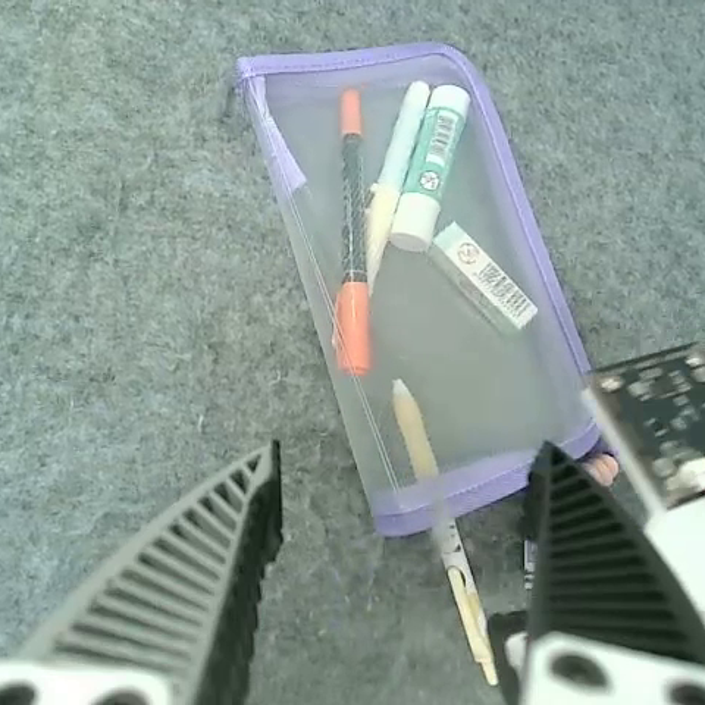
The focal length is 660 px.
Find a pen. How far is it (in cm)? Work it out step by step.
Location: (353, 307)
Edge pixels: (343, 93), (354, 375)
Size in pixels = √((354 − 343)² + (375 − 93)²) = 282 px
Actual size ≈ 14.0 cm
Distance from the camera = focal length × actual size ÷ size in pixels = 660 × 14.0 ÷ 282 = 32.8 cm
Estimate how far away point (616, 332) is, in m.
0.349
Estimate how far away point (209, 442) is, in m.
0.287
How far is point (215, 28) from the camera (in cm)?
31.5
